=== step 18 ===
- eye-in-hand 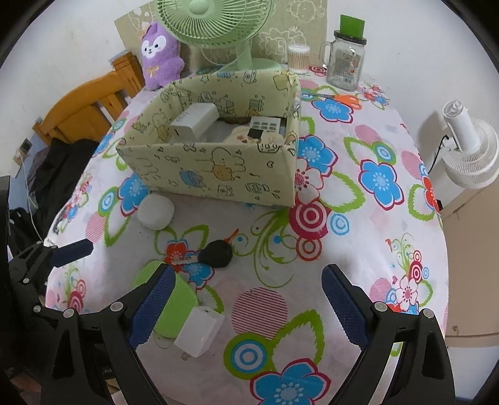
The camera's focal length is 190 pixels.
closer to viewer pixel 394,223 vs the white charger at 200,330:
the white charger at 200,330
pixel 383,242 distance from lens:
19.1 cm
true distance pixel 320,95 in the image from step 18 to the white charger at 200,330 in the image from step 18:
43.6 cm
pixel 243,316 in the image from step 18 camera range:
17.9 cm
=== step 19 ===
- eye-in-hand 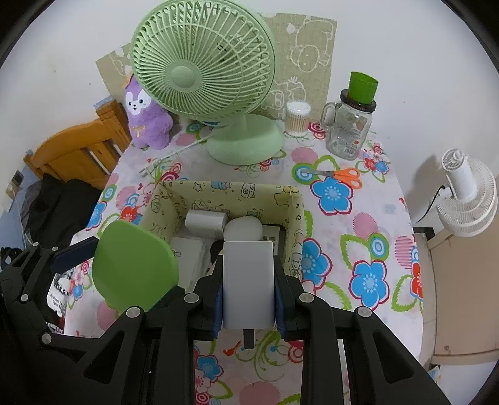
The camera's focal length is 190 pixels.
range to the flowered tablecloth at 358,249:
27.1 cm
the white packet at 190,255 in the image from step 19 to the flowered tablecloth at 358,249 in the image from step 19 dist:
25.9 cm
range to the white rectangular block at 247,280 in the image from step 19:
8.9 cm
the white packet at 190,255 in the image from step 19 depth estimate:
25.2 cm
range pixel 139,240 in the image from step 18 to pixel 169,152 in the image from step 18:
13.8 cm
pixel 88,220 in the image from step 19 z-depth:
62.4 cm
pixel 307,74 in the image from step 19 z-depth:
33.7 cm
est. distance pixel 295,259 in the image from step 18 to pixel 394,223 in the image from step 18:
14.6 cm
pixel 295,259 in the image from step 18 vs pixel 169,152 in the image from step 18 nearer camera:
pixel 169,152 in the image from step 18
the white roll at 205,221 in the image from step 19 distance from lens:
25.8 cm
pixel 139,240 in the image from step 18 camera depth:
22.9 cm
